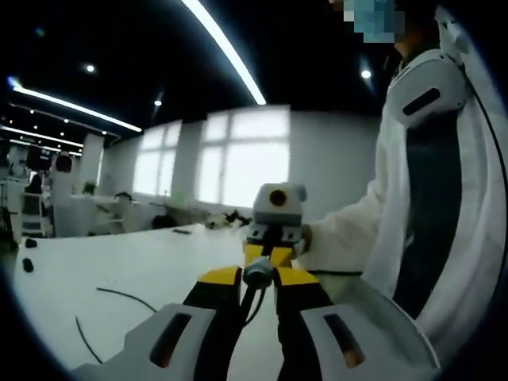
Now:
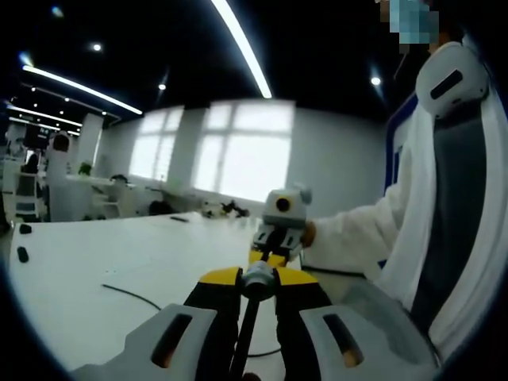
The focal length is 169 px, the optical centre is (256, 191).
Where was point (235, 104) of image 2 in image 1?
[231, 113]
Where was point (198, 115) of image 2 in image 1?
[196, 128]
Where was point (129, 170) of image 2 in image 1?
[133, 187]
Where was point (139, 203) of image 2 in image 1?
[143, 219]
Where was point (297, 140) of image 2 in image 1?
[295, 144]
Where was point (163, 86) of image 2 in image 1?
[159, 102]
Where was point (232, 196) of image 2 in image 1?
[235, 206]
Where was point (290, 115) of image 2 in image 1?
[286, 119]
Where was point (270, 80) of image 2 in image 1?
[262, 86]
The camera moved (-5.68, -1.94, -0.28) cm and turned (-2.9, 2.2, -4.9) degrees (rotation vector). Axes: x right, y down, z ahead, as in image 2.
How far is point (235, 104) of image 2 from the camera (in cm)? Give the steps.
Match in image 1: (231, 113)
Lens distortion: too large to triangulate
Estimated depth ≈ 281.2 cm
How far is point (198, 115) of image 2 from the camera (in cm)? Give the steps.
Match in image 1: (196, 128)
Lens distortion: too large to triangulate
Estimated depth ≈ 298.8 cm
